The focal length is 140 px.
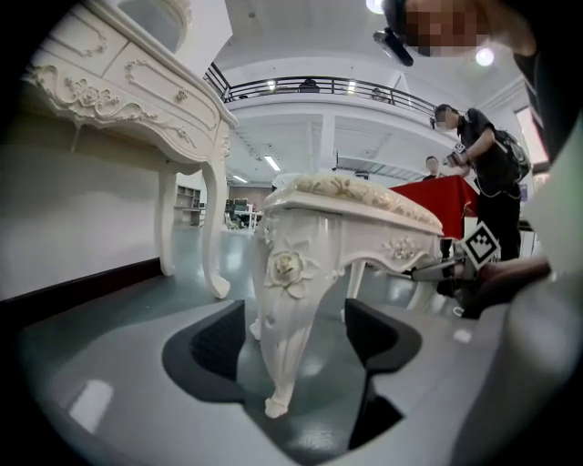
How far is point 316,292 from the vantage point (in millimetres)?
101

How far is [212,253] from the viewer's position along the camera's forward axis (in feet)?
1.55

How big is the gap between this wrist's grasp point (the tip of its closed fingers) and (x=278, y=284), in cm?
2.7

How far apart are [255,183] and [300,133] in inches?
113.93

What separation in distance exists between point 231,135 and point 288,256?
417.9 cm

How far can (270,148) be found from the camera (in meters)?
3.85

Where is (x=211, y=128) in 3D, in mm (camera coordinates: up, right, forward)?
(335, -265, 340)

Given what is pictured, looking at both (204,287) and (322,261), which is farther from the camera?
(204,287)

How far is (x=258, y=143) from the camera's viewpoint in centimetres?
354.5

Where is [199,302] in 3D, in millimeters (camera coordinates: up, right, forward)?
(-269, -358, 429)

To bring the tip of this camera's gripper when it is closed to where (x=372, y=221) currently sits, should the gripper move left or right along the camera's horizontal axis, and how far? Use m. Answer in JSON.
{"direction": "right", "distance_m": 0.071}

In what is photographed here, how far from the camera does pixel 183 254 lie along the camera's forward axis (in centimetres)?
93.0

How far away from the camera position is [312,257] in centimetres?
10.3

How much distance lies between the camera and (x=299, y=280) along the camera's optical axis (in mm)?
98

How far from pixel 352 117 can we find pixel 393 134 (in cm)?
104.5

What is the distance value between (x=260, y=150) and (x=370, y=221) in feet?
15.66

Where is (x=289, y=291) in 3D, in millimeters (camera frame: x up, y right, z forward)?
(-44, -4, 97)

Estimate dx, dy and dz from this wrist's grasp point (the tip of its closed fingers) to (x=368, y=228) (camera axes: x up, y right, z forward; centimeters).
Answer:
(5.7, 6.7, 1.8)

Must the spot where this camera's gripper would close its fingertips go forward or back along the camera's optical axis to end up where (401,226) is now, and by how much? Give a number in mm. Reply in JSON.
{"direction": "forward", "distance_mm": 34}

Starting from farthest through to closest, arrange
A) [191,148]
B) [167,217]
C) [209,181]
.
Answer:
[167,217] > [209,181] > [191,148]

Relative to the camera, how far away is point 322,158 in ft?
6.85

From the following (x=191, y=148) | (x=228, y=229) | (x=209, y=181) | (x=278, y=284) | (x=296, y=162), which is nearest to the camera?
(x=278, y=284)

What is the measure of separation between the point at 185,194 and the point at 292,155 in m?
3.38

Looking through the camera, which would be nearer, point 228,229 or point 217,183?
point 217,183

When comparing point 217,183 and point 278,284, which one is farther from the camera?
point 217,183

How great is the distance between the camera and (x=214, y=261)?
1.588 ft

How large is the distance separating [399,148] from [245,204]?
5351 mm
